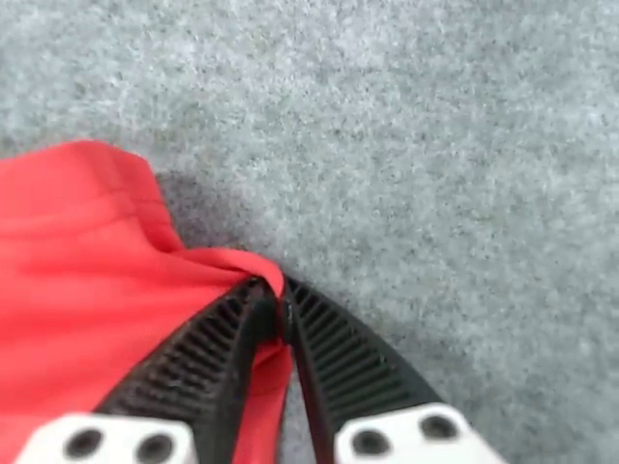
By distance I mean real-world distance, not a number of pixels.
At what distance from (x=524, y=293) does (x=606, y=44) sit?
3.35 inches

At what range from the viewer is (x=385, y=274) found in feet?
0.43

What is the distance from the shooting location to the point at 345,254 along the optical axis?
0.433ft

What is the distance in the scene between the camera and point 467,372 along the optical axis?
0.431 feet

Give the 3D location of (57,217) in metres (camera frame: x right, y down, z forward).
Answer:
(-0.065, -0.002, 0.116)

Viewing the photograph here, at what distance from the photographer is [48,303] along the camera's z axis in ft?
0.39

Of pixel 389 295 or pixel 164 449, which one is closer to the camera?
pixel 164 449

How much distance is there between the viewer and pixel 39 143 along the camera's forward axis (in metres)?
0.13

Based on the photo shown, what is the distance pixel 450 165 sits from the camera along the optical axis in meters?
0.14

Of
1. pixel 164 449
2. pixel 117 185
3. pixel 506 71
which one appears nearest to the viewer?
pixel 164 449

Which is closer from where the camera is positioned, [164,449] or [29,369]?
[164,449]

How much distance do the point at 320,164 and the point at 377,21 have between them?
48 mm

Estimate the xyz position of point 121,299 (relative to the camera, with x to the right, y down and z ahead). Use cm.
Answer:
(-4.9, 2.0, 12.0)

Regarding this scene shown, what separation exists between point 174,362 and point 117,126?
74 millimetres

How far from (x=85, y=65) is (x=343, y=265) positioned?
97 millimetres

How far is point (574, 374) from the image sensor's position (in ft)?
0.44

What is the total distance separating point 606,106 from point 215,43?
0.12 m

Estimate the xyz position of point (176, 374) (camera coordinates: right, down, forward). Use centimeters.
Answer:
(-2.6, 3.1, 9.1)

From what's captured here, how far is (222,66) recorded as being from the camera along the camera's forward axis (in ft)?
0.44

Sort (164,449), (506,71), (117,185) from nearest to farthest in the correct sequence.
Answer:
(164,449)
(117,185)
(506,71)

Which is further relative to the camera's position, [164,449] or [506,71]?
[506,71]

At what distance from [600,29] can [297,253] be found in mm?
122

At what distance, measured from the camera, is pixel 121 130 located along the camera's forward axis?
13.0 centimetres
